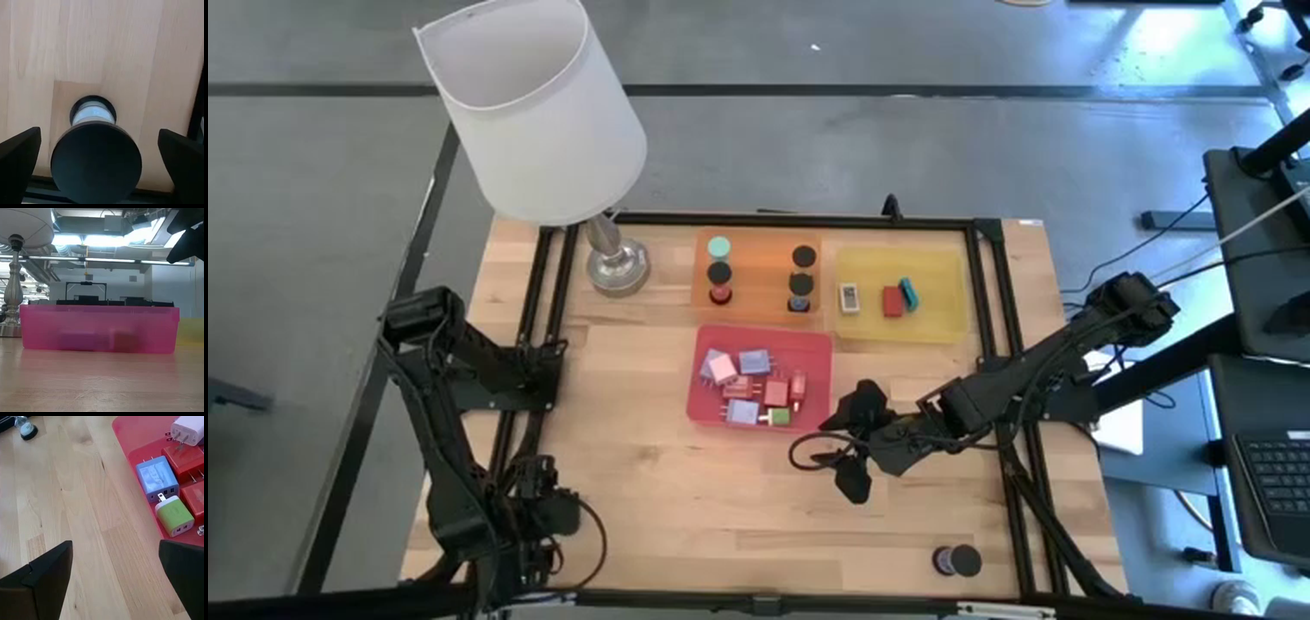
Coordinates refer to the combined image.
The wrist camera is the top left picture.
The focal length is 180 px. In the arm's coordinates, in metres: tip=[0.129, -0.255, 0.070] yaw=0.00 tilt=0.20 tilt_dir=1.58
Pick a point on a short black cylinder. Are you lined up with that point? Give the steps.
Short black cylinder: pixel (96, 161)
Going straight down, the gripper lands at: (98, 135)
Offset right in the picture ≈ -0.003 m
Offset up in the picture ≈ -0.006 m
Picture right, in the arm's axes = (cos(yaw), sin(yaw)) = (cos(0.00), sin(0.00)) = (1.000, 0.000)
Picture up, in the arm's axes = (-sin(yaw), cos(yaw)) = (0.000, 1.000)
Move = offset right × picture right + offset up × picture up = -0.003 × (1.000, 0.000) + (-0.006) × (0.000, 1.000) = (-0.003, -0.006) m
Target = tip + move = (0.129, -0.255) + (-0.003, -0.006) = (0.126, -0.261) m
Length of the move = √((-0.003)² + (-0.006)²) = 0.007 m
Lined up (within 0.02 m)? 0.007 < 0.02, so yes
